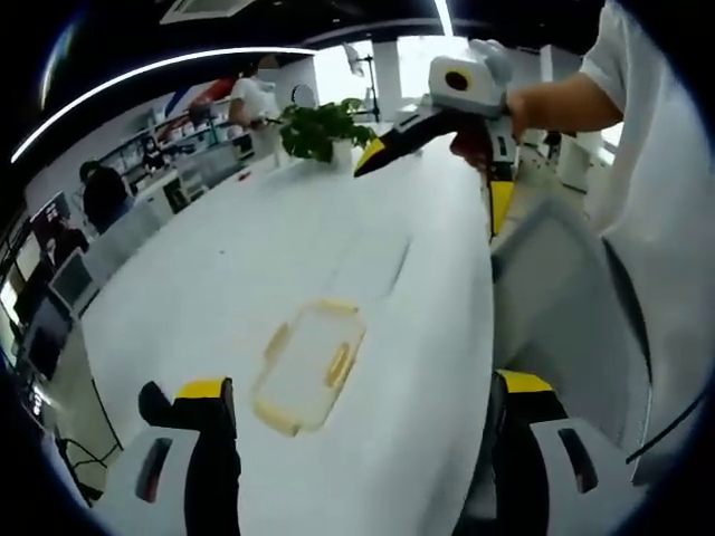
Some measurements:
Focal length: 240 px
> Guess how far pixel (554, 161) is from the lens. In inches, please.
111.3 in
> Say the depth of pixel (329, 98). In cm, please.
465.2 cm
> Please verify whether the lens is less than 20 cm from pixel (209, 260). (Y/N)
N
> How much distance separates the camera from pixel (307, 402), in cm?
25.3 cm
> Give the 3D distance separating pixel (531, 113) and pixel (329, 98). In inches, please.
237.6 in
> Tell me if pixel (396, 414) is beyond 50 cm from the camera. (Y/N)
N
